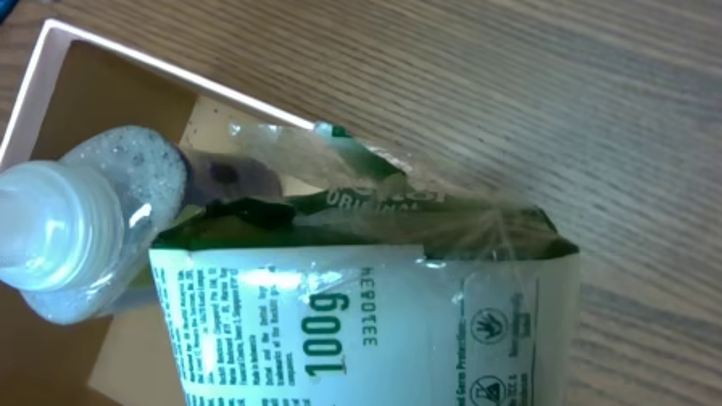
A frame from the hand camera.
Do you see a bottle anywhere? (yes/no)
yes
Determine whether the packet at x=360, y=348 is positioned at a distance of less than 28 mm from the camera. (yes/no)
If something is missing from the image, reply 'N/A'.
no
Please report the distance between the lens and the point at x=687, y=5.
240 mm
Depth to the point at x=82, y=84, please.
212 mm
